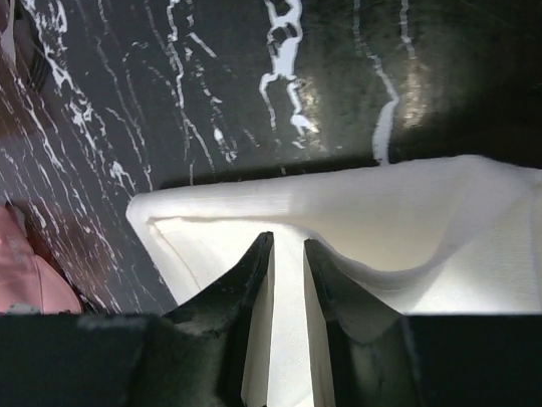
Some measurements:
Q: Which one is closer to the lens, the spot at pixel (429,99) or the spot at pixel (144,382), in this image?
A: the spot at pixel (144,382)
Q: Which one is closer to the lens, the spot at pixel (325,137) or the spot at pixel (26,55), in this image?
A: the spot at pixel (325,137)
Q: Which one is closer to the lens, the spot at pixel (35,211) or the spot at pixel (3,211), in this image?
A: the spot at pixel (35,211)
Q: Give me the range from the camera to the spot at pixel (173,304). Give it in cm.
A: about 35.9 cm
